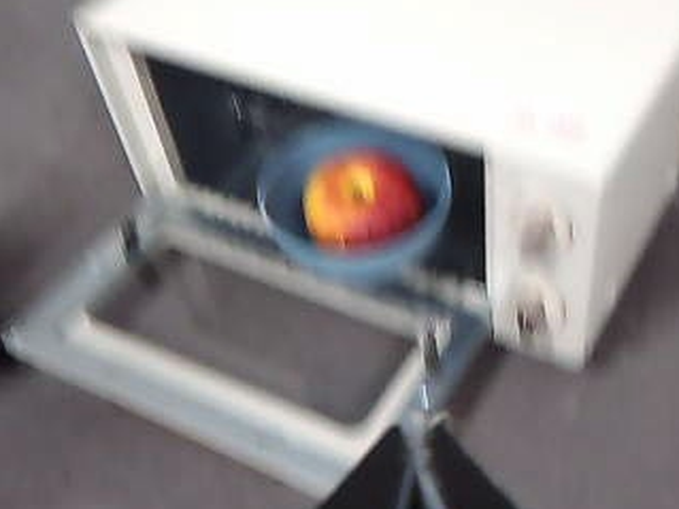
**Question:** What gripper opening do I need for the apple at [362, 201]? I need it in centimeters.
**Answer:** approximately 6.9 cm

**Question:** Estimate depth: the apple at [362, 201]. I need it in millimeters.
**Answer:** approximately 565 mm

